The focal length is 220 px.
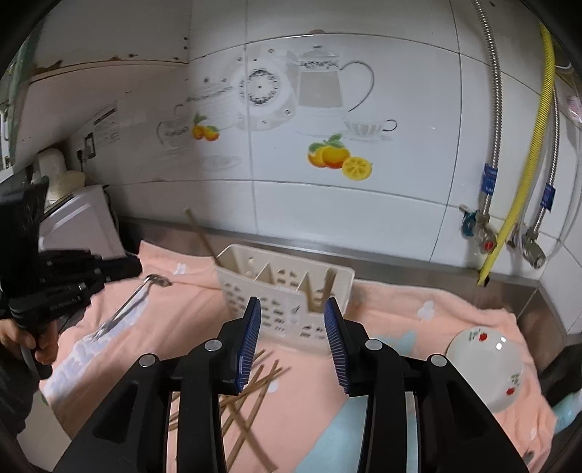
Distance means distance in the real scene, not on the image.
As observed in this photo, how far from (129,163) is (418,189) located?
0.652 meters

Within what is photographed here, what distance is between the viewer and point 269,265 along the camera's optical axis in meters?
0.343

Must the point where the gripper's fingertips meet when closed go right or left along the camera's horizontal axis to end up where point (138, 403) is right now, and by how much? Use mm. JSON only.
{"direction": "left", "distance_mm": 46}

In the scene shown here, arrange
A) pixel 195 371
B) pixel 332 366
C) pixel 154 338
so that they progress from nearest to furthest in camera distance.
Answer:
pixel 195 371, pixel 332 366, pixel 154 338

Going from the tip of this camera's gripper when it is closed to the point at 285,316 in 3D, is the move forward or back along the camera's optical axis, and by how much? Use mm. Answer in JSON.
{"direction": "forward", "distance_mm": 168}

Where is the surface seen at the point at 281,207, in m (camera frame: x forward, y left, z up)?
(0.389, 0.015, 0.070)

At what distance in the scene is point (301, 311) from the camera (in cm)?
28.0

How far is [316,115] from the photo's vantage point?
28.6cm

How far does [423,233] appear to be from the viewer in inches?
12.79

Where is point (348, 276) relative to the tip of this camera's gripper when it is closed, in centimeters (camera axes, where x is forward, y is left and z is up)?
(16.3, -7.7, -0.2)

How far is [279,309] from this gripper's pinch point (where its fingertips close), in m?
0.169

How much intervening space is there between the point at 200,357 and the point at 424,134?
1.145 feet

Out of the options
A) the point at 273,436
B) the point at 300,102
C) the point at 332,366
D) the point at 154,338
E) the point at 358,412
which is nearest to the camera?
the point at 273,436

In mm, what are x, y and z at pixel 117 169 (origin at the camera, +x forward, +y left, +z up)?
(475, 501, 228)

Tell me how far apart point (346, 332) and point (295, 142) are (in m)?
0.304

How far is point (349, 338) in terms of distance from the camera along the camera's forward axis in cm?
8.4

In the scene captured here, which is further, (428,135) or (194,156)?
(194,156)

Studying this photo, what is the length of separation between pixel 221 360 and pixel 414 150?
335 millimetres

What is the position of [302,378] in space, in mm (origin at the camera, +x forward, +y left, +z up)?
(299, -18, -198)

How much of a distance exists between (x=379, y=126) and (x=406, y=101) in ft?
0.194

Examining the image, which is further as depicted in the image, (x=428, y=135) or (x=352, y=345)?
(x=428, y=135)

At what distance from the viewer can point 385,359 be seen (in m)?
0.067

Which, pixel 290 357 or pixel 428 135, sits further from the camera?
pixel 290 357

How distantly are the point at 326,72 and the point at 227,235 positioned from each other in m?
0.346

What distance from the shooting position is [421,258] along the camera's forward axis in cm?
34.8

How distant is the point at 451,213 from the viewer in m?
0.289

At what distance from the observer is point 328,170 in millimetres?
327
